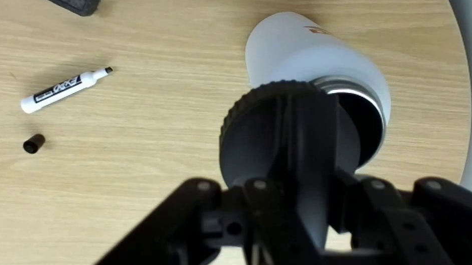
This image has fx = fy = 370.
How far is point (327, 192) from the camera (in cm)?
13.6
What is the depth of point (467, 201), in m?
0.116
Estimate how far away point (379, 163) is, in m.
0.491
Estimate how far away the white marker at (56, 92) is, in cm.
44.8
